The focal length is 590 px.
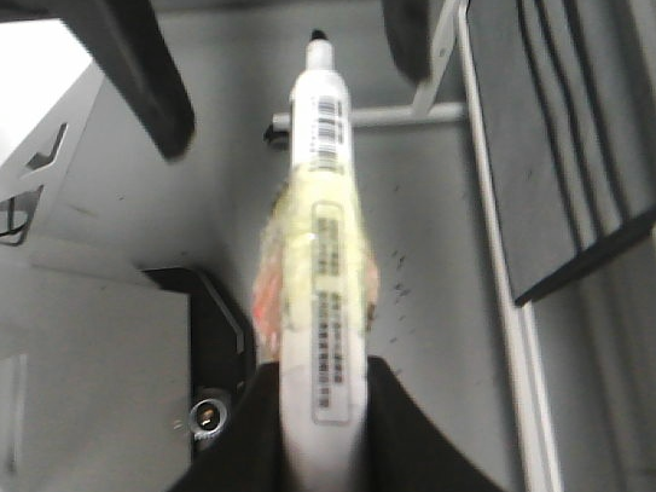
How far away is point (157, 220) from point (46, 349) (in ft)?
2.00

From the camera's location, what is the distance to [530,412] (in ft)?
2.14

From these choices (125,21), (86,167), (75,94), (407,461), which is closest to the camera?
(407,461)

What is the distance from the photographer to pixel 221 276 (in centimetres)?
112.1

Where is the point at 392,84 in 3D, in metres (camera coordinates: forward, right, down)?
(1.240, 0.134, -0.338)

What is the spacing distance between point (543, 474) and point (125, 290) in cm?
52.3

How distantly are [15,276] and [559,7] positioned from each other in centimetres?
53.5

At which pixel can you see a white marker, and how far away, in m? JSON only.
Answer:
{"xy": [326, 198], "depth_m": 0.115}

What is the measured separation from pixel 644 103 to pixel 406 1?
1.167 feet

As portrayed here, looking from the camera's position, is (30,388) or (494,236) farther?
(494,236)

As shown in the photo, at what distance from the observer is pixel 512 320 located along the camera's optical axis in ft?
2.24

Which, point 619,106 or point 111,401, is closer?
point 619,106

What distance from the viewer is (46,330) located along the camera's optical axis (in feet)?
1.87

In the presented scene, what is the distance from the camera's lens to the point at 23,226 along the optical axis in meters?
0.54

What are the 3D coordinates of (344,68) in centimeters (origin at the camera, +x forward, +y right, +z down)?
(125.3, 3.6, -37.5)

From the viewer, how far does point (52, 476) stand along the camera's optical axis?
0.54m

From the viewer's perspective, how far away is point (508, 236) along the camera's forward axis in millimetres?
676

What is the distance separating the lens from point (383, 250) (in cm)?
113.6
